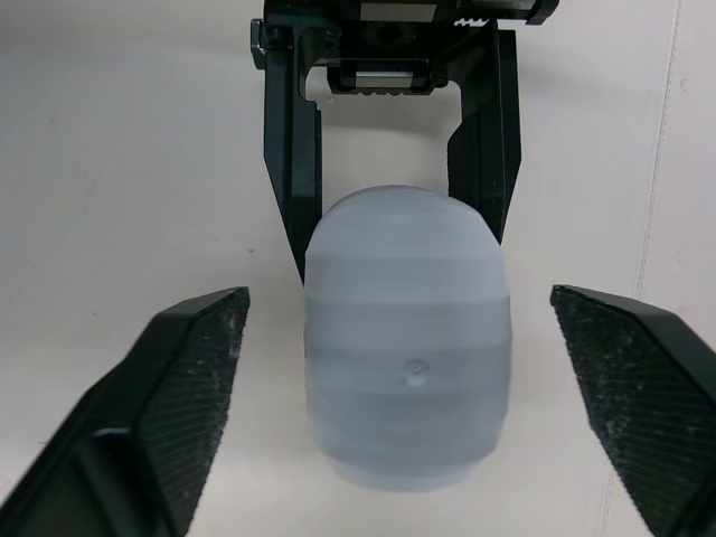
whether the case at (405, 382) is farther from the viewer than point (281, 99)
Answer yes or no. No
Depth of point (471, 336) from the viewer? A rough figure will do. 10 centimeters
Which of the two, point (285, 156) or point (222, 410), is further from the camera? Point (285, 156)
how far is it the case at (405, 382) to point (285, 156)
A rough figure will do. 7 centimeters
